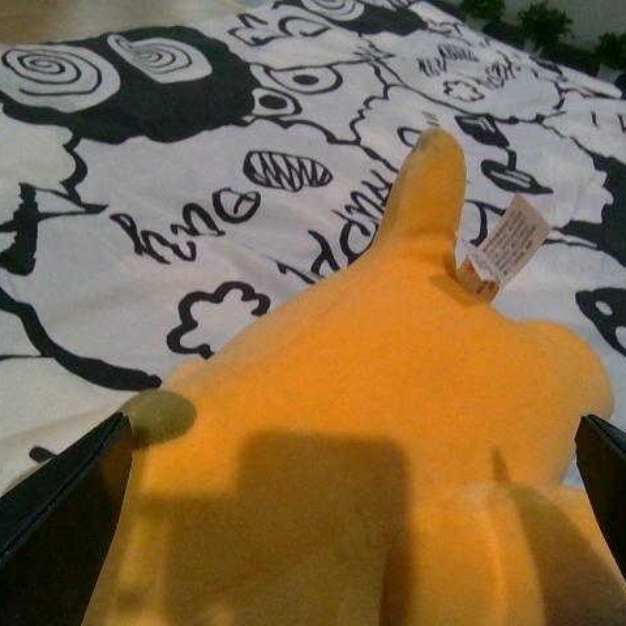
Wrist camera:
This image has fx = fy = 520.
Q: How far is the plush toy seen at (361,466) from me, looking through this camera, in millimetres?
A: Close to 134 mm.
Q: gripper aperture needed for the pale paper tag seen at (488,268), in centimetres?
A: About 1.8 cm across.
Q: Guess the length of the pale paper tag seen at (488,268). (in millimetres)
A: I'd put the pale paper tag seen at (488,268) at 40 mm.
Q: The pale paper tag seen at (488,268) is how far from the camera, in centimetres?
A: About 19.6 cm from the camera.
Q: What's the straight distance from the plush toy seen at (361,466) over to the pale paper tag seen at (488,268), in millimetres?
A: 100 mm
